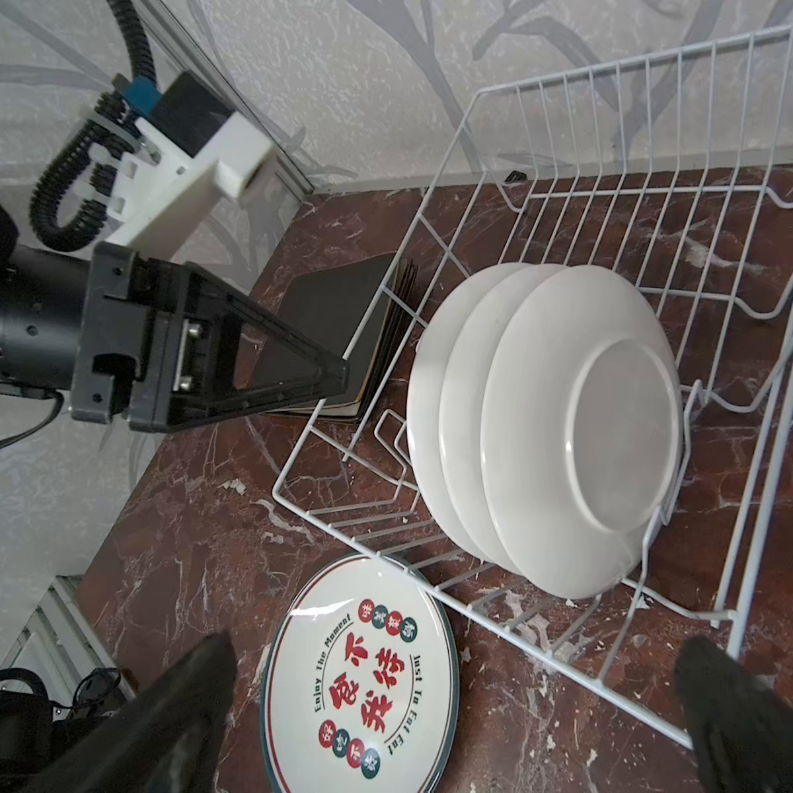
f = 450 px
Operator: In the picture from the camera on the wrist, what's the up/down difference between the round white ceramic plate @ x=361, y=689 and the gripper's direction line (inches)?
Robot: down 11.5 inches
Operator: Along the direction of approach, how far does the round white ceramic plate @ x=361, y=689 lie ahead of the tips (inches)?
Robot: 6.9 inches
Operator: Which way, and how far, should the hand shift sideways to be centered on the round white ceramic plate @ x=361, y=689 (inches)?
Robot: left 2.8 inches
